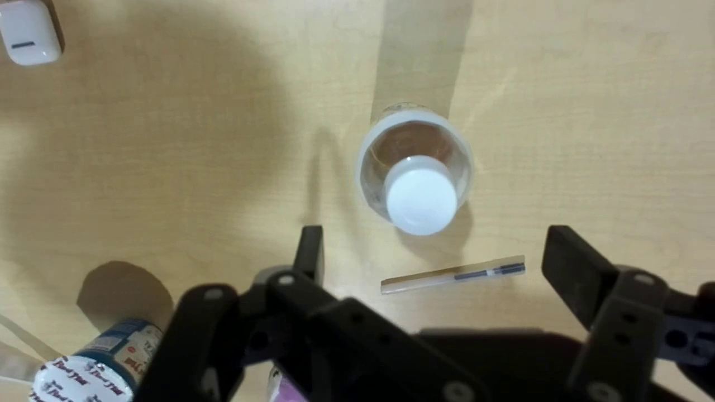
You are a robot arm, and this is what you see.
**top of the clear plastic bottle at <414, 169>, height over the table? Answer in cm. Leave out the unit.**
21.0

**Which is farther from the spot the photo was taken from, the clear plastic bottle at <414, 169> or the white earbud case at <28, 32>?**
white earbud case

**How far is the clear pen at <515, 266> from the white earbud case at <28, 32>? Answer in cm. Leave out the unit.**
48.1

